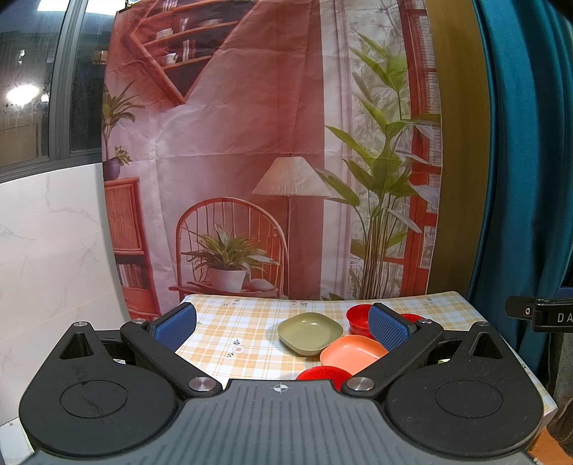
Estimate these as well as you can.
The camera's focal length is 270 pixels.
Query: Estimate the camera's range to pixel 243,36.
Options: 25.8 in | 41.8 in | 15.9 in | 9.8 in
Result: 25.8 in
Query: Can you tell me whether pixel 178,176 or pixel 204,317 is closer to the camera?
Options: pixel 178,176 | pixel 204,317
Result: pixel 204,317
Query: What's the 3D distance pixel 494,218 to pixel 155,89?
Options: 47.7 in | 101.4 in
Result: 47.7 in
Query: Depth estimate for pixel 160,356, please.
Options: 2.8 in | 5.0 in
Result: 2.8 in
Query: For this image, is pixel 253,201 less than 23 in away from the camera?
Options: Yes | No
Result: No
